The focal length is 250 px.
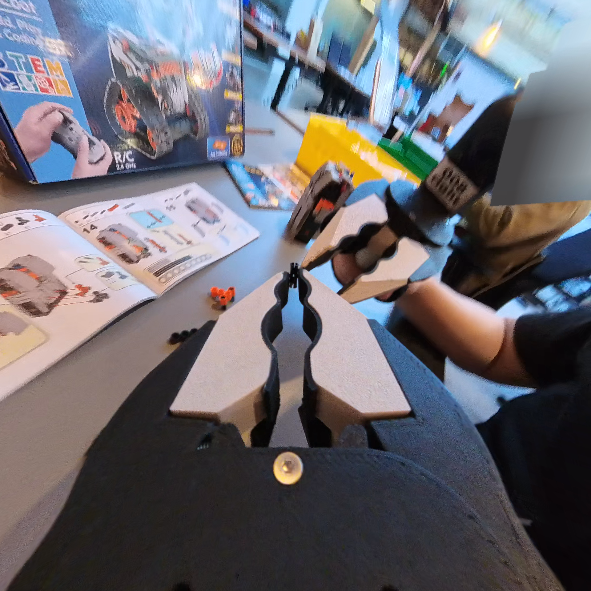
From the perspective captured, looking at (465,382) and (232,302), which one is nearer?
(232,302)

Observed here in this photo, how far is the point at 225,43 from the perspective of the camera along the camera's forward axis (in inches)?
13.48

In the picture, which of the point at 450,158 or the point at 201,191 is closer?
the point at 450,158

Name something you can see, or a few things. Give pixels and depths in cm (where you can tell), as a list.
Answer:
- open instruction booklet (96, 255): 22.0 cm
- blue toy box (128, 80): 25.8 cm
- small black pin (293, 272)
- grey table (198, 323)

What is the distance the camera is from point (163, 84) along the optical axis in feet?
0.95

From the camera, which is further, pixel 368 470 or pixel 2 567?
pixel 2 567

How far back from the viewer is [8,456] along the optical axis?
138 mm

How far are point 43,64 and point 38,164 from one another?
7.8 centimetres

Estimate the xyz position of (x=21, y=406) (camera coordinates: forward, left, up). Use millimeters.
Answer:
(152, 167, -68)

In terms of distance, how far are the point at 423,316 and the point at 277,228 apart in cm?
25.7

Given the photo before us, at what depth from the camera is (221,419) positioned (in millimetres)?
64

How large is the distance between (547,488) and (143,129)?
1.750ft

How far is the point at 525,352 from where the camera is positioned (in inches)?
12.52

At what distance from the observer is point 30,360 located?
6.43 inches

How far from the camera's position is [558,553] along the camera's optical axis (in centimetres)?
18.7

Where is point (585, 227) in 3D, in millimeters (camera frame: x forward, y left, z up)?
(2200, -2571, 599)

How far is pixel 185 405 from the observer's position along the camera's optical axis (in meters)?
0.07

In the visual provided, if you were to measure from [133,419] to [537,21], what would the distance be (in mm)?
7325
